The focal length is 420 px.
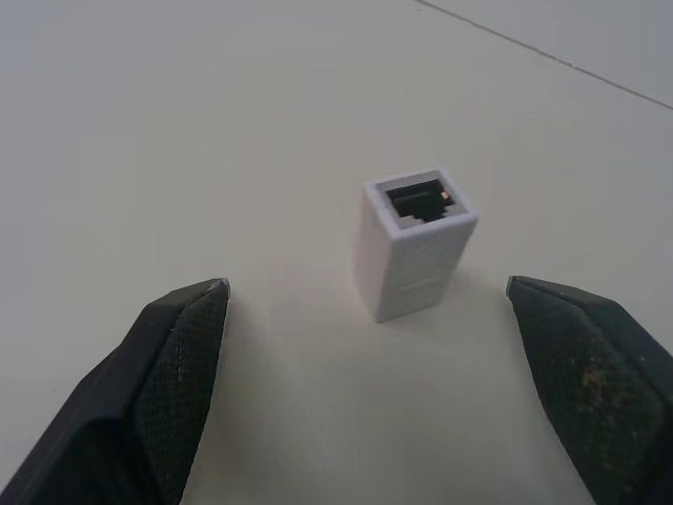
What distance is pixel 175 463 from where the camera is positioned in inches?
2.62

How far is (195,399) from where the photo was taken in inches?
2.99

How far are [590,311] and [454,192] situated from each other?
0.108 ft

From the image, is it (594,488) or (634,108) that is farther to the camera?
(634,108)

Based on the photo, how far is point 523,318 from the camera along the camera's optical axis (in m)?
0.09

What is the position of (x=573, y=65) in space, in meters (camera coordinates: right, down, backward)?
(0.106, -0.084, -0.183)

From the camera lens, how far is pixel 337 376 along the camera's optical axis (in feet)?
0.31

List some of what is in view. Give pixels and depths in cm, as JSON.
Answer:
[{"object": "white coupler", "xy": [412, 242], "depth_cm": 8.1}]

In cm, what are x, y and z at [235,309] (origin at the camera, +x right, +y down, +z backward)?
(-2.5, 1.4, -10.2)

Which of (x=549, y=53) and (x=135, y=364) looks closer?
(x=135, y=364)

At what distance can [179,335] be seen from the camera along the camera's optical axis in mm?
70

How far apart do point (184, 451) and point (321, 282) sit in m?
0.05

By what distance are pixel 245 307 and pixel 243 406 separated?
24mm

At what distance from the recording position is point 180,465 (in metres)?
0.07

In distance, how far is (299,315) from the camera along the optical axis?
10.2 centimetres

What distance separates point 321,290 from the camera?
0.11m

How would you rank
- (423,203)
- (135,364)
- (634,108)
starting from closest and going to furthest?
(135,364)
(423,203)
(634,108)

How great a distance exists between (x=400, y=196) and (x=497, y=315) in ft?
0.14
